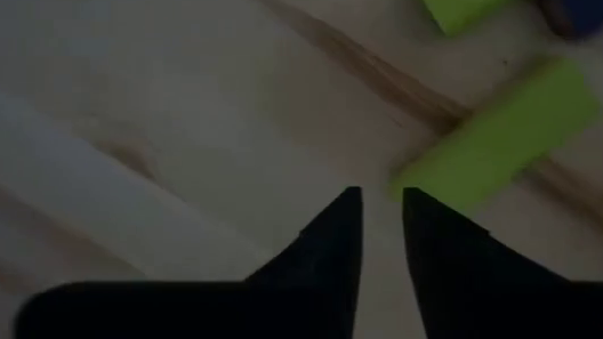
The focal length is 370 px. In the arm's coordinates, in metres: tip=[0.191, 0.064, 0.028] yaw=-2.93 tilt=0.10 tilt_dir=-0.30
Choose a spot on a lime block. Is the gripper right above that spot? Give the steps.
Lime block: pixel (506, 134)
Spot straight below the gripper: (384, 150)
Error right in the picture ≈ 0.043 m
Error up in the picture ≈ 0.011 m
Picture right, in the arm's axes = (cos(yaw), sin(yaw)) = (cos(-2.93), sin(-2.93)) = (-0.978, -0.210)
Picture up, in the arm's axes = (-sin(yaw), cos(yaw)) = (0.210, -0.978)
Move = error right × picture right + error up × picture up = 0.043 × (-0.978, -0.210) + 0.011 × (0.210, -0.978) = (-0.040, -0.020) m
Target = tip + move = (0.191, 0.064) + (-0.040, -0.020) = (0.151, 0.044) m
Length of the move = √((-0.040)² + (-0.020)²) = 0.045 m
Lined up (within 0.02 m)? 0.045 ≥ 0.02, so no
